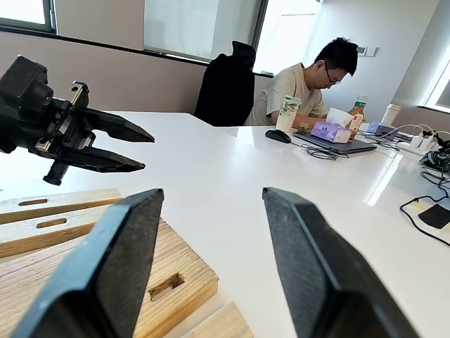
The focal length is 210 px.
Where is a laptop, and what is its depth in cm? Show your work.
Location: (360, 148)
Edges: (304, 140), (372, 150)
Apparent span = √((372 − 304)² + (150 − 140)²) = 69 px
Real span ≈ 24.4 cm
Depth = focal length × real span / apparent span = 210 × 24.4 / 69 = 74.3 cm
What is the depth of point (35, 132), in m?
0.207
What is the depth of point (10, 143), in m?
0.215
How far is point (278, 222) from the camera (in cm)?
8.4
